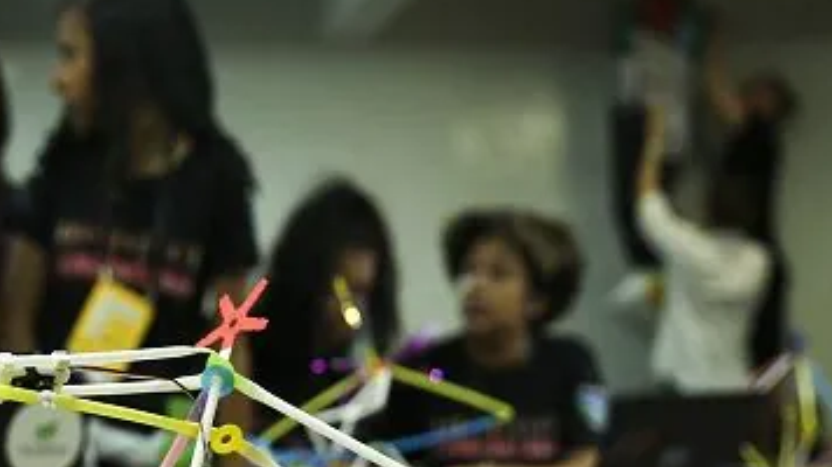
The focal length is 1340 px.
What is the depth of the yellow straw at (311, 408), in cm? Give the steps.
Opposite edges: (260, 441), (360, 376)
Real size ≈ 10.8 cm
Size in the image = √((360 - 260)² + (441 - 376)²) = 119 px
Distance from the camera = focal length × real size / size in the image = 1340 × 10.8 / 119 = 121.6 cm
